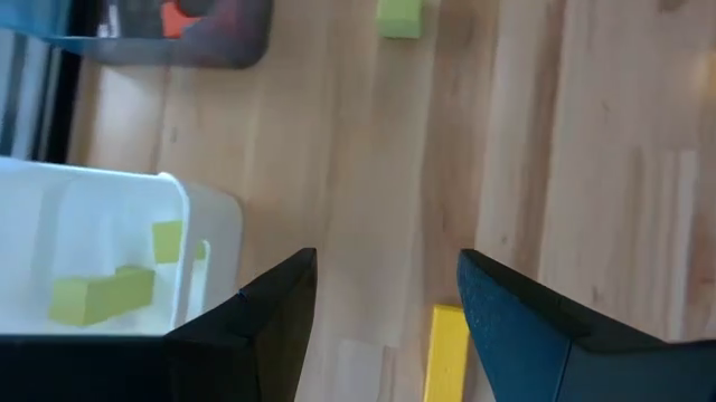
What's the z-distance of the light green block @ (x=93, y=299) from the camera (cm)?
24.5 centimeters
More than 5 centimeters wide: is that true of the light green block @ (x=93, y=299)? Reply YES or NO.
NO
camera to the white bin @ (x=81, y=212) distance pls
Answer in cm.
31.4 centimeters
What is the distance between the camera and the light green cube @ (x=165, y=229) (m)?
0.268 meters
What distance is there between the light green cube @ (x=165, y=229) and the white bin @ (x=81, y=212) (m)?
0.110 meters
